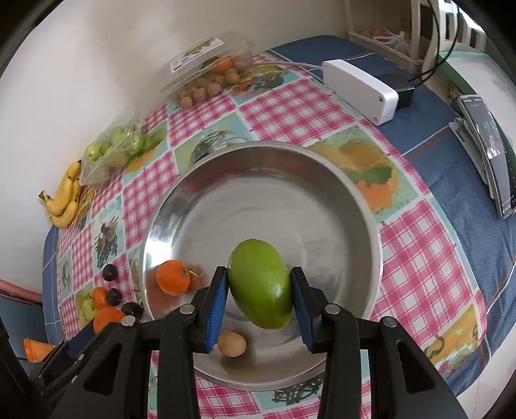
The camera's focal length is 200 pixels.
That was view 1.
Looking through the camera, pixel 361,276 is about 13 cm away.
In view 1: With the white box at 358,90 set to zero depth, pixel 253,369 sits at -4 cm.
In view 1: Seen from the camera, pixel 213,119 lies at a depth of 27 cm.
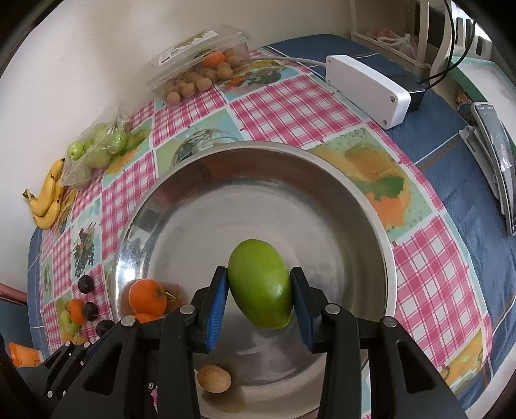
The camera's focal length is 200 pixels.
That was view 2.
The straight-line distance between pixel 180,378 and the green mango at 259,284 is 6 cm.
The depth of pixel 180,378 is 4 cm.
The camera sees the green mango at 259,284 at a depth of 10 cm.
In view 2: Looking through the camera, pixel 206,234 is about 17 cm away.
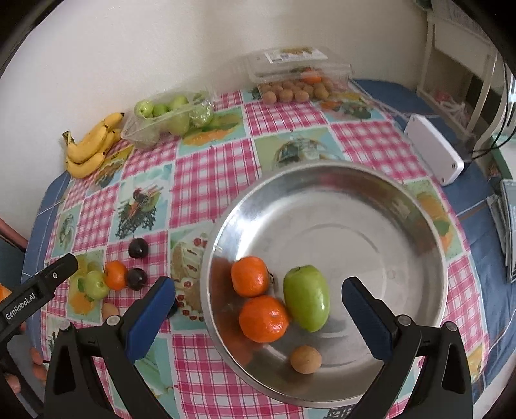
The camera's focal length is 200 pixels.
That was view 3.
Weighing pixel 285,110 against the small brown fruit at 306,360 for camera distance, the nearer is the small brown fruit at 306,360.
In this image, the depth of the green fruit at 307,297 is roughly 14 cm.
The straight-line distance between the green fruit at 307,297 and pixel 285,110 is 29 cm.
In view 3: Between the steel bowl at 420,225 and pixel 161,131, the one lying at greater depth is pixel 161,131.
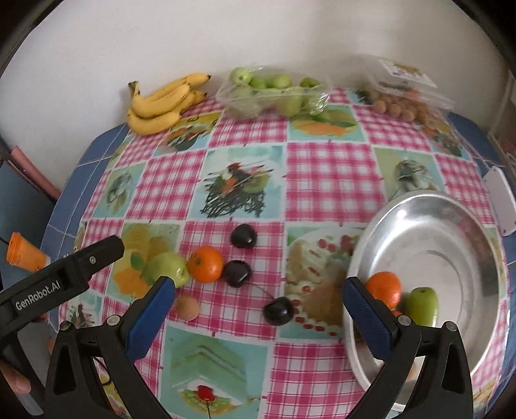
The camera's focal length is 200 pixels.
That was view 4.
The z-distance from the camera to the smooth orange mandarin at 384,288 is 13 cm.
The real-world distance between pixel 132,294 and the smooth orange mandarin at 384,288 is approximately 27 cm.
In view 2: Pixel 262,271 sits 10 cm from the camera.
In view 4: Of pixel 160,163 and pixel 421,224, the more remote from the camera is pixel 160,163.
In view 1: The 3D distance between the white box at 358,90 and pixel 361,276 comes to 21 cm.
